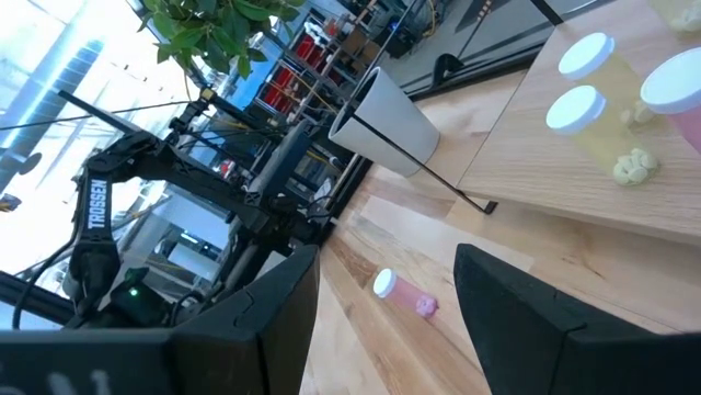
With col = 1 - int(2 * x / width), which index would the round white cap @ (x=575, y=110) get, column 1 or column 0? column 0
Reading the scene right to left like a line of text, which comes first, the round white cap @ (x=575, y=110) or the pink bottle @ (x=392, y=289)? the round white cap
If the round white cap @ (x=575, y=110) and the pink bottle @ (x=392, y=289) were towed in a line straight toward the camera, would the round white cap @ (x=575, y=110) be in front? yes
